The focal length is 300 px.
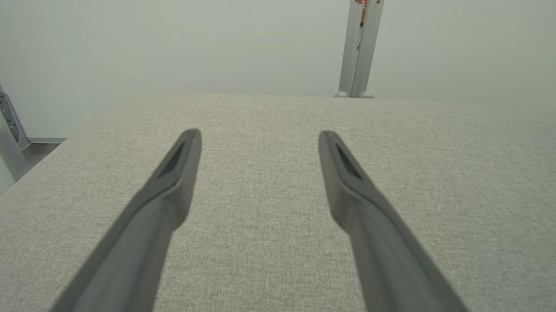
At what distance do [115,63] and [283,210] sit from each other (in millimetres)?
708

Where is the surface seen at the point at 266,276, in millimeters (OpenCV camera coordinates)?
(-8, 86, 223)

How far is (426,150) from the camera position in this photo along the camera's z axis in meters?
0.346

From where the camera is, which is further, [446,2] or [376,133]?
[446,2]

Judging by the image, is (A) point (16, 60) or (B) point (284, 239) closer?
(B) point (284, 239)

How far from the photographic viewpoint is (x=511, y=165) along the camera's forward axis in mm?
329

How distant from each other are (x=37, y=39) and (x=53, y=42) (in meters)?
0.044

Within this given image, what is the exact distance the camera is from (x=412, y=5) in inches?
26.79

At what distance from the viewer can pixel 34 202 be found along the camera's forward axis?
27.7 cm

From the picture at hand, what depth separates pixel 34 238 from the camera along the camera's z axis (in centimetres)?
24.1

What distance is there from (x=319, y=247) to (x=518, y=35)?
81.7cm

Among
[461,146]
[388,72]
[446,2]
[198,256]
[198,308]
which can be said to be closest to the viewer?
[198,308]

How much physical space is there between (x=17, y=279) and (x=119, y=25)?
665mm

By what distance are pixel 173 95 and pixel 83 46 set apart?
440 millimetres

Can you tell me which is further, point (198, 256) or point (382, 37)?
point (382, 37)

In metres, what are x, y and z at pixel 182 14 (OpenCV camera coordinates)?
(-0.230, -0.346, 0.674)

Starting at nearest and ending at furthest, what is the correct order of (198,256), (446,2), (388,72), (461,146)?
(198,256) < (461,146) < (446,2) < (388,72)

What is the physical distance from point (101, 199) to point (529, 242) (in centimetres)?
36.9

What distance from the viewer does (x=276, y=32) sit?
71.1 cm

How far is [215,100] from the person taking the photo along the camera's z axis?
0.456 m

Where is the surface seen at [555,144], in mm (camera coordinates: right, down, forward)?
(329, -14, 370)

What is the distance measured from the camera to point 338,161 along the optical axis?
93 millimetres

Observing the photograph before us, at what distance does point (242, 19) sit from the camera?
688 millimetres
